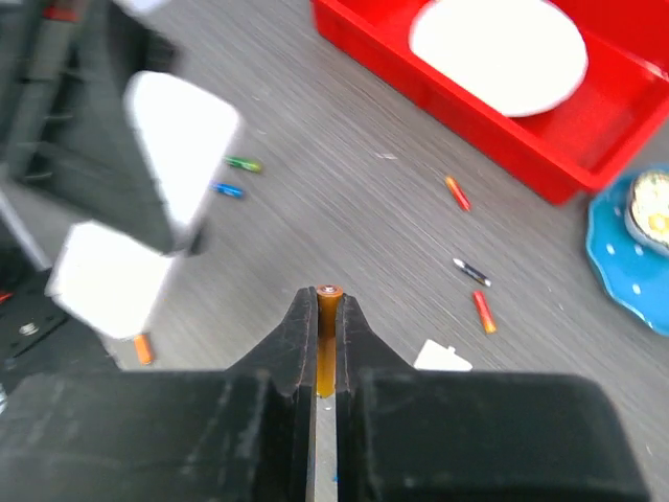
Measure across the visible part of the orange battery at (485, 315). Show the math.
Real span ~ 4.4 cm
Opposite edges: (476, 290), (492, 333)
Span in pixels = sqrt((492 - 476)**2 + (333 - 290)**2) = 46 px
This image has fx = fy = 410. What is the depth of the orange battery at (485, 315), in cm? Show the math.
Distance from the camera = focal length * real span / span in pixels = 410 * 4.4 / 46 = 39.2 cm
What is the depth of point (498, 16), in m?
0.534
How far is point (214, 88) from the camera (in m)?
0.537
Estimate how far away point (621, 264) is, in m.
0.423
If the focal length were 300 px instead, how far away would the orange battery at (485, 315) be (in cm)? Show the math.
Distance from the camera = focal length * real span / span in pixels = 300 * 4.4 / 46 = 28.7 cm
